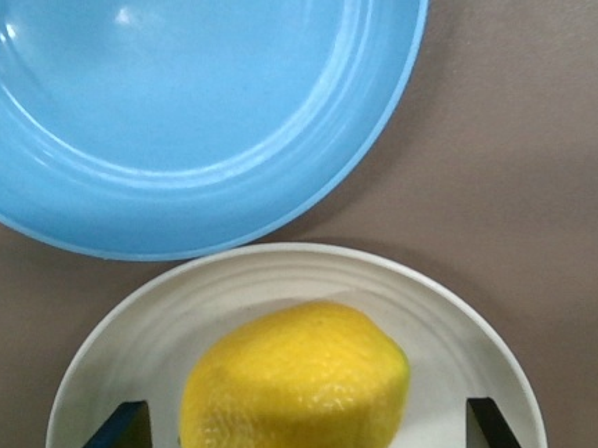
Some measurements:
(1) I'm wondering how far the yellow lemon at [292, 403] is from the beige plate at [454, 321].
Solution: The real-world distance between the beige plate at [454, 321] and the yellow lemon at [292, 403] is approximately 7.1 centimeters.
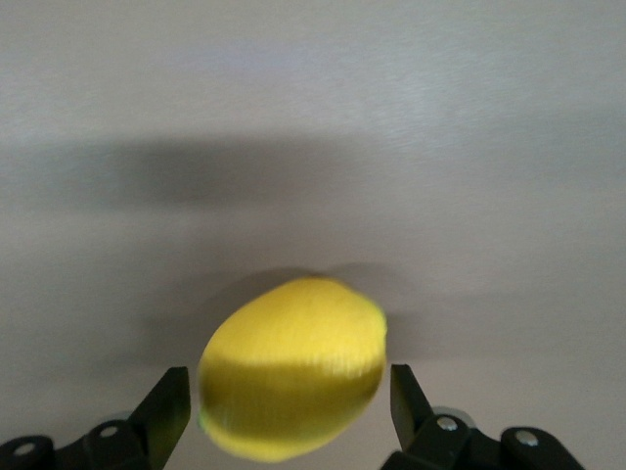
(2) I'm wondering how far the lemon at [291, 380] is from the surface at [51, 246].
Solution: The real-world distance between the surface at [51, 246] and the lemon at [291, 380] is approximately 13.3 centimeters.
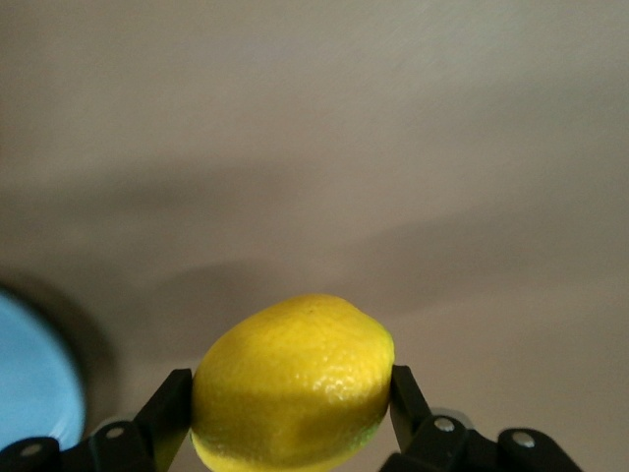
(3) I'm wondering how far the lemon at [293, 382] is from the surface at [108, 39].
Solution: The real-world distance between the surface at [108, 39] and the lemon at [293, 382] is approximately 22.0 centimeters.
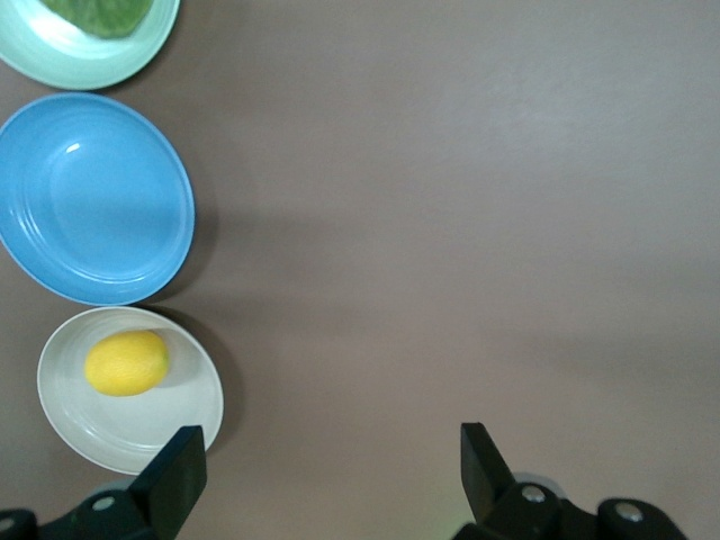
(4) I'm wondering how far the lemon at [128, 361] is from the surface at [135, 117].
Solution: The real-world distance between the surface at [135, 117] and the lemon at [128, 361] is approximately 22.4 centimeters.
